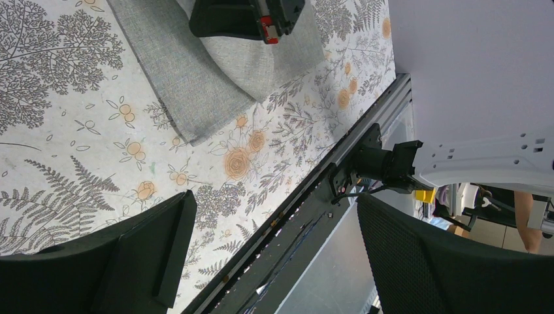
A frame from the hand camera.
Query: The cloth at pixel (210, 82) — how far ahead of the fingertips along the approach axis? Measure in m.
Result: About 0.185 meters.
Query: On which side, left or right, of the fingers is the cloth at pixel (210, 82)?
Result: Left.
